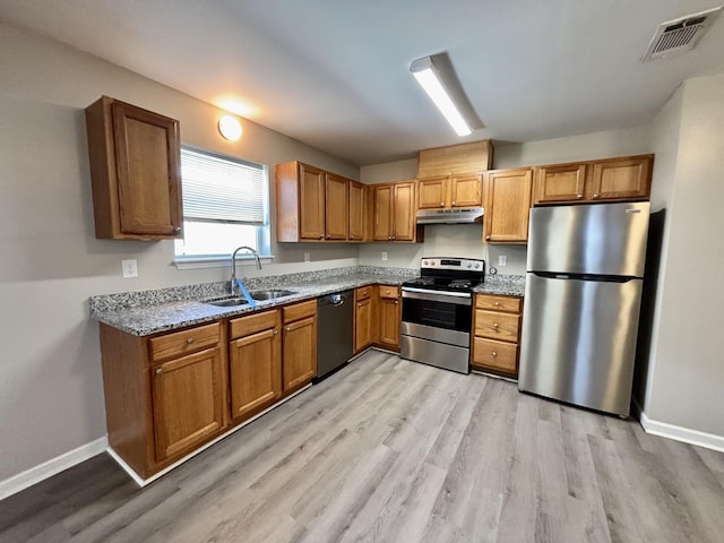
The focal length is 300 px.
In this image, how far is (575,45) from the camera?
1.71 meters

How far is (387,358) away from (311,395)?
46.6 inches

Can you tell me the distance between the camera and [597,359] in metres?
2.49

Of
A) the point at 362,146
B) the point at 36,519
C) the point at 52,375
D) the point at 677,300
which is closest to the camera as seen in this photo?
the point at 36,519

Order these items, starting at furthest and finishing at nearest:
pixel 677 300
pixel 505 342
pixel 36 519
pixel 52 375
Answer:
pixel 505 342
pixel 677 300
pixel 52 375
pixel 36 519

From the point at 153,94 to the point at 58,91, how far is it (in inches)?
21.0

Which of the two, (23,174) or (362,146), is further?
(362,146)

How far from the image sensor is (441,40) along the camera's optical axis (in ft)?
5.54

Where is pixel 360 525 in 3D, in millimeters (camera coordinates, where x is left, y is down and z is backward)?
(9, 1277, -1495)

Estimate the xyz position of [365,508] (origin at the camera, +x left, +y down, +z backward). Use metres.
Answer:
(-0.02, 1.27, -1.59)

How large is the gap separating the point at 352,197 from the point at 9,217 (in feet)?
9.55

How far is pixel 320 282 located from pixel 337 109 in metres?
1.91

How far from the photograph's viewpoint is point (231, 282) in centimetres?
272

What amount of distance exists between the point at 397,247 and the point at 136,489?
3.54 metres

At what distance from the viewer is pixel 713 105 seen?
2.01 m

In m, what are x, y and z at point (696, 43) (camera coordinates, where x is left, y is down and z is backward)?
(-1.89, -1.29, -1.68)

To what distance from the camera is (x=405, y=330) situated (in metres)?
3.54

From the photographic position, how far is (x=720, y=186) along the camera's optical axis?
2020 millimetres

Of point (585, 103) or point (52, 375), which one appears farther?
point (585, 103)

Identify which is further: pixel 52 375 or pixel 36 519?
pixel 52 375

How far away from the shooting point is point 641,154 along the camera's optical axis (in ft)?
9.02

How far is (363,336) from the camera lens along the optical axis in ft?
11.9

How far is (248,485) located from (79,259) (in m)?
1.73
